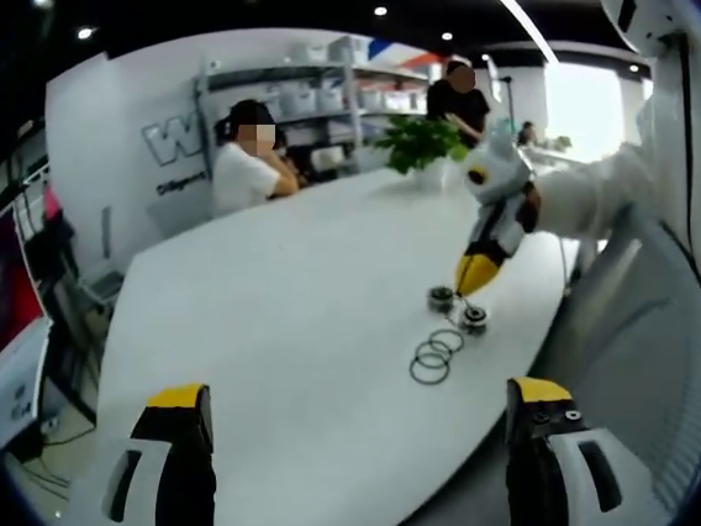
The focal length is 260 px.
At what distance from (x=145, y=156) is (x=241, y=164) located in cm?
173.9

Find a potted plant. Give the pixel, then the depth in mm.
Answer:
(418, 146), 853 mm

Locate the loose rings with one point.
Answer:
[435, 359]

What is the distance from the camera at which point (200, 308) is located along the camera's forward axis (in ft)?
1.446

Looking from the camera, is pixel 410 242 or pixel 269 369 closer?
pixel 269 369

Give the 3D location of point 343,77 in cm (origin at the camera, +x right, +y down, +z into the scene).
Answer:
(-8.2, -214.1, 247.7)

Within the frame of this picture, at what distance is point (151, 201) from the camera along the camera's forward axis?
194.8cm

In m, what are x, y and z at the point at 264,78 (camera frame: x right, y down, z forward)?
(-0.841, -1.802, 2.000)

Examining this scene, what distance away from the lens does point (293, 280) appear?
48.6 centimetres

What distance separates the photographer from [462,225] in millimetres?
615

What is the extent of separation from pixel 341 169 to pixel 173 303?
2.380 metres

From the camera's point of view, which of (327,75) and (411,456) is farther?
(327,75)

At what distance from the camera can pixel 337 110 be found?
2.208 metres

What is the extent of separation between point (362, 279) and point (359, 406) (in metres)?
0.248

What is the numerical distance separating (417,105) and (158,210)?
3111mm

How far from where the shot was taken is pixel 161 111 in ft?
5.589

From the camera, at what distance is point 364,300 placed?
0.404m

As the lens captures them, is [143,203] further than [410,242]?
Yes

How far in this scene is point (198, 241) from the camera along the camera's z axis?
0.823m
